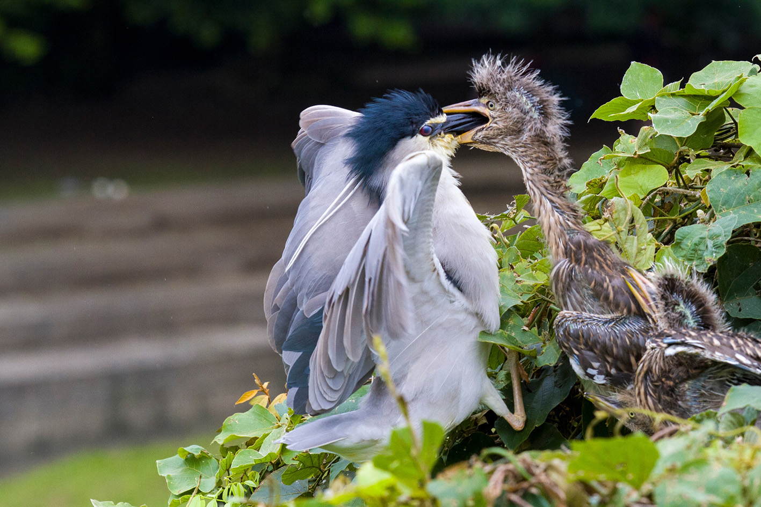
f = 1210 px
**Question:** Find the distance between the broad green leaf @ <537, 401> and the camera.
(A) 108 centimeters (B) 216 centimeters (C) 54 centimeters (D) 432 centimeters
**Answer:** A

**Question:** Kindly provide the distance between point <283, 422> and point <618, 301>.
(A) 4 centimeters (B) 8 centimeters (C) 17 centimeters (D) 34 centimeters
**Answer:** D

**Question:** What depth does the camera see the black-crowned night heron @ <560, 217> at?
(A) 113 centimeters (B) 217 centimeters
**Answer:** A

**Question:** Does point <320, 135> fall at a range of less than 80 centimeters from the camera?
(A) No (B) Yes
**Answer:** A

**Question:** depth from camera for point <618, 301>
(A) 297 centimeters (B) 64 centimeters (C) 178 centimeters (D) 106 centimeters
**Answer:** D

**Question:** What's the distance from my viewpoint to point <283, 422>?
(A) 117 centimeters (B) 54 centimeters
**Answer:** A

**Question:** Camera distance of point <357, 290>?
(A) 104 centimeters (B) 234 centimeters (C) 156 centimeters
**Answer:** A

